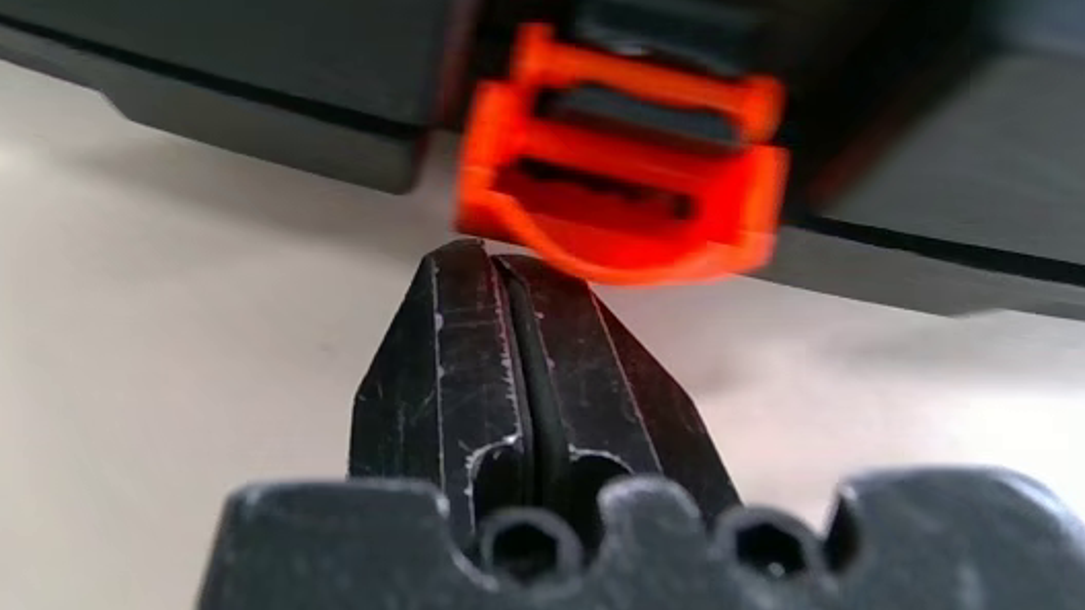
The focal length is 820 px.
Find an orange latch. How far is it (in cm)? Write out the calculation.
Pixel: (619, 206)
Edges: (467, 129), (779, 202)
Size in the image = sqrt((779 - 467)^2 + (202 - 129)^2) = 320 px
Physical size ≈ 2.8 cm
Depth = focal length * physical size / size in the image = 820 * 2.8 / 320 = 7.2 cm
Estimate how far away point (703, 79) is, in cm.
6.6
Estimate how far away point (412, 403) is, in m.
0.066
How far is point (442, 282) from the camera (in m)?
0.080
